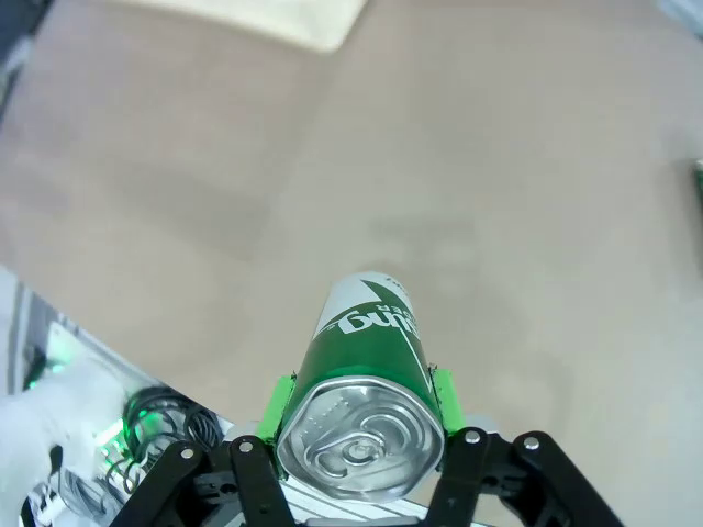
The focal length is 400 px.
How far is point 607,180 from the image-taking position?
1.007 feet

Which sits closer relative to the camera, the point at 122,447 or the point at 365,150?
the point at 365,150

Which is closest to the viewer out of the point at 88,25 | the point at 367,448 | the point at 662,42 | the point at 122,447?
the point at 367,448

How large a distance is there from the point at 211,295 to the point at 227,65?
0.22 m

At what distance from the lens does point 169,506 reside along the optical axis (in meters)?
0.08

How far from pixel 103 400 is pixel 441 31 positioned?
0.60 meters

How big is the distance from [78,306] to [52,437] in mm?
177

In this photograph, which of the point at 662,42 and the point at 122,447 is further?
the point at 122,447

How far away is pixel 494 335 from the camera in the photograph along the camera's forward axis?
32.8 cm

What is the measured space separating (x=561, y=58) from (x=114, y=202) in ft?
1.50

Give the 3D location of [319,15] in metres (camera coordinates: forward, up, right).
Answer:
(0.313, 0.227, -0.028)

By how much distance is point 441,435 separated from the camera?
99 millimetres

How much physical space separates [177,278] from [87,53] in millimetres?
297

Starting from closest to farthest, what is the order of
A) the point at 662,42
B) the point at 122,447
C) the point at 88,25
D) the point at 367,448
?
the point at 367,448 → the point at 662,42 → the point at 88,25 → the point at 122,447

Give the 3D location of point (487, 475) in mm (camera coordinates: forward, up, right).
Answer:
(98, -59, 39)

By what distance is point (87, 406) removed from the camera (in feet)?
1.42

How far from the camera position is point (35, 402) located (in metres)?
0.38

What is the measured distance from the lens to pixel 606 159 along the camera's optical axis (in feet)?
1.00

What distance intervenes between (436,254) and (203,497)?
0.886ft

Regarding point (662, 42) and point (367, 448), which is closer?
point (367, 448)

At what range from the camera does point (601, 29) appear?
0.29m

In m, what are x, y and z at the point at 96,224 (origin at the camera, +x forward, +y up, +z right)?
(0.356, 0.044, -0.264)

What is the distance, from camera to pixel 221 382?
0.35 metres
